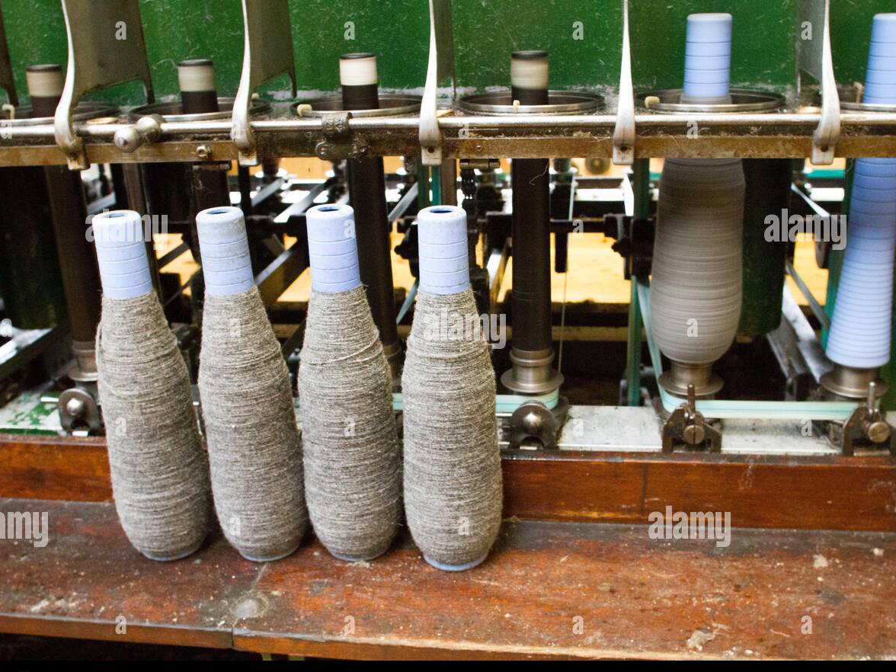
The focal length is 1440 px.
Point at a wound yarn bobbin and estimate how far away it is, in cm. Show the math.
Pixel: (699, 230)
Edge pixels: (696, 391), (711, 13)
Apparent size = sqrt((711 - 696)^2 + (391 - 13)^2) = 378 px
Actual size ≈ 32.2 cm
Distance from the camera = focal length * actual size / apparent size = 1440 * 32.2 / 378 = 122.7 cm
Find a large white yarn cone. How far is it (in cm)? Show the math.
Pixel: (450, 408)
Edge pixels: (441, 208), (456, 568)
Apparent size = sqrt((456 - 441)^2 + (568 - 208)^2) = 360 px
Actual size ≈ 28.0 cm
Distance from the camera = focal length * actual size / apparent size = 1440 * 28.0 / 360 = 112.0 cm
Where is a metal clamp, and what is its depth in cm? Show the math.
Pixel: (866, 428)
Edge pixels: (830, 437), (893, 425)
Apparent size = sqrt((893 - 830)^2 + (437 - 425)^2) = 64 px
Actual size ≈ 5.5 cm
Distance from the camera = focal length * actual size / apparent size = 1440 * 5.5 / 64 = 123.8 cm
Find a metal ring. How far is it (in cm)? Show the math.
Pixel: (548, 108)
Edge pixels: (458, 104), (602, 102)
Apparent size = sqrt((602 - 458)^2 + (104 - 102)^2) = 144 px
Actual size ≈ 12.2 cm
Distance from the camera = focal length * actual size / apparent size = 1440 * 12.2 / 144 = 122.0 cm
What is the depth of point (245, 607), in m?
1.151
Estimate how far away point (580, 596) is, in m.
1.156
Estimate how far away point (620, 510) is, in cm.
124.4
